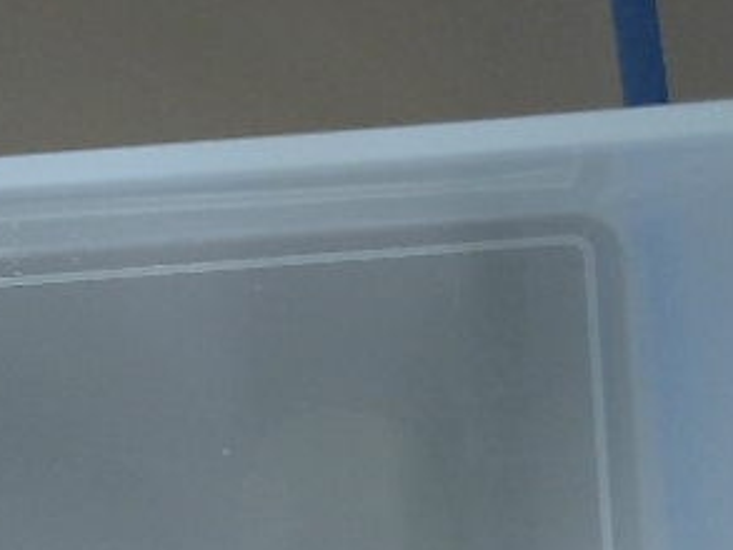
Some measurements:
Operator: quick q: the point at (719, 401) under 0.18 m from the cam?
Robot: No.
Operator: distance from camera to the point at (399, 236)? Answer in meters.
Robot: 0.268
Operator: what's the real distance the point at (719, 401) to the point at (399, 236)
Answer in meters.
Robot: 0.075
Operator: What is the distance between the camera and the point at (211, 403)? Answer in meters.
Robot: 0.261
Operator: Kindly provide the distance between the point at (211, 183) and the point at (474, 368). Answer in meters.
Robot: 0.109
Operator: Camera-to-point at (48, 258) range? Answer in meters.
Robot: 0.256
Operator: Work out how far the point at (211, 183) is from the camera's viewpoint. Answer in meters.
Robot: 0.178
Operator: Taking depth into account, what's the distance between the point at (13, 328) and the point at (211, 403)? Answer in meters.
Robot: 0.048
